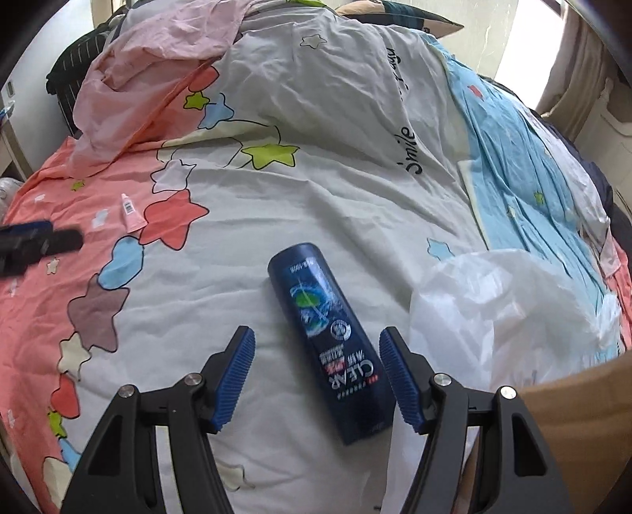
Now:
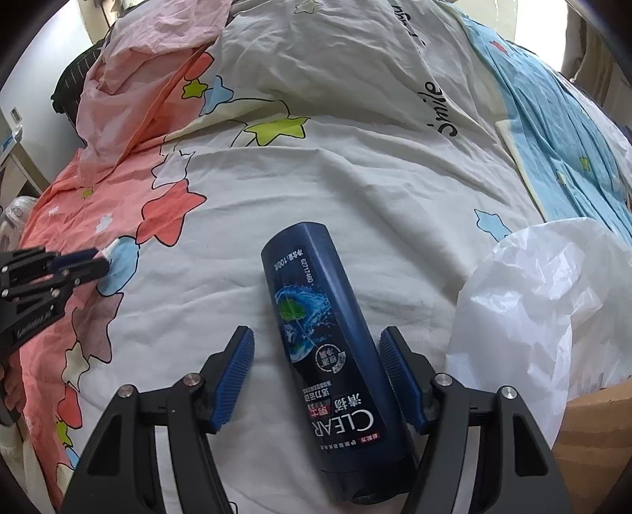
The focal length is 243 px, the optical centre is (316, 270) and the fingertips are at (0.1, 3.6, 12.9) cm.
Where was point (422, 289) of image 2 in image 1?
[382, 296]
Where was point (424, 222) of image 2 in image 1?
[386, 247]
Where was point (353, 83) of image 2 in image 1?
[341, 122]
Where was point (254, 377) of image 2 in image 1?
[260, 359]
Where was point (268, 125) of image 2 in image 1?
[262, 149]
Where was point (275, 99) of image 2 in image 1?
[270, 124]
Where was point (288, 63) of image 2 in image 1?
[288, 94]
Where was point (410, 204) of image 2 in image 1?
[376, 233]
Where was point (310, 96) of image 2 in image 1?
[302, 128]
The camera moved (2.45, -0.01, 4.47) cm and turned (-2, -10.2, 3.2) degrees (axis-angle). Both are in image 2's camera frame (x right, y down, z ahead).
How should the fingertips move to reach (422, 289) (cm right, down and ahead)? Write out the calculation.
Match in image 1: (382, 296)
Lens distortion: too large to triangulate
Depth ≈ 12.5 cm
Right of the camera ≈ 5.8 cm
Down from the camera ≈ 1.0 cm
Offset = (right, down, depth) − fingertips = (5.8, 1.0, 12.5) − (0.1, 3.6, 12.9) = (5.7, -2.6, -0.4) cm
Between the fingers? no
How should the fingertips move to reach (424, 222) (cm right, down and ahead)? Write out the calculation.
Match in image 1: (386, 247)
Lens distortion: too large to triangulate
Depth ≈ 13.3 cm
Right of the camera ≈ 6.4 cm
Down from the camera ≈ -2.8 cm
Offset = (right, down, depth) − fingertips = (6.4, -2.8, 13.3) − (0.1, 3.6, 12.9) = (6.3, -6.4, 0.4) cm
Between the fingers? no
